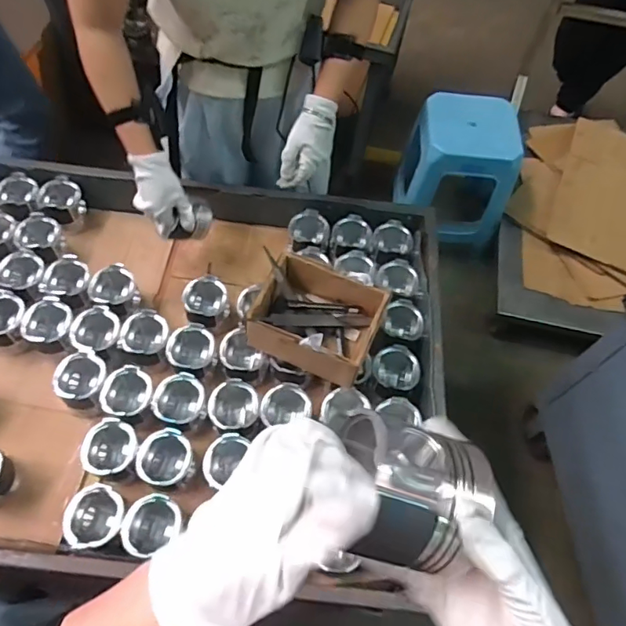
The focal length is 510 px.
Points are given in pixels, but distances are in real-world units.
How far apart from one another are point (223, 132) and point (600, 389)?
951 mm

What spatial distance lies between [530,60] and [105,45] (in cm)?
154.4

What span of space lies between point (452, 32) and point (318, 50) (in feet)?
5.106

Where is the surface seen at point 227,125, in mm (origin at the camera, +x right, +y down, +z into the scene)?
(-161, -351, 960)

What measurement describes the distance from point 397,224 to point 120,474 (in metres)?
0.676

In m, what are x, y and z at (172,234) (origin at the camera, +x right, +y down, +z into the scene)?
(-0.254, -0.143, 0.932)

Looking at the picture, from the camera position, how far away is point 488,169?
149.9 cm

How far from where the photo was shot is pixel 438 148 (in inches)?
57.49

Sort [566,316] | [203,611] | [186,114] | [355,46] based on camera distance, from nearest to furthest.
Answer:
1. [203,611]
2. [355,46]
3. [186,114]
4. [566,316]

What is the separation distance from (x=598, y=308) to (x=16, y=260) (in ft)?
4.928

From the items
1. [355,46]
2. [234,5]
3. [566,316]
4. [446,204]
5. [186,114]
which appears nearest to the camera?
[234,5]

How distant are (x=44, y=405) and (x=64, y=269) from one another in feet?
0.810

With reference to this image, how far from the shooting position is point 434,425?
0.374 meters

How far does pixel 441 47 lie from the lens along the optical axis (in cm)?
212.6

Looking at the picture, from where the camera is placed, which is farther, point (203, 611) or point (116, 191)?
point (116, 191)

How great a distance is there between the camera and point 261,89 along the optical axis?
2.906 feet

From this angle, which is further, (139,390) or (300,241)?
(300,241)

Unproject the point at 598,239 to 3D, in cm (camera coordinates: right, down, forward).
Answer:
(91.9, -23.6, 165.1)

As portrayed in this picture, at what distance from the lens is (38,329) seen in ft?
2.889

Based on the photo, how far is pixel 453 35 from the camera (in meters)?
2.089

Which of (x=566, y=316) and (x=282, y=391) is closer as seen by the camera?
(x=282, y=391)

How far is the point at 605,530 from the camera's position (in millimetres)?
1102

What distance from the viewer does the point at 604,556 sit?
3.620 feet
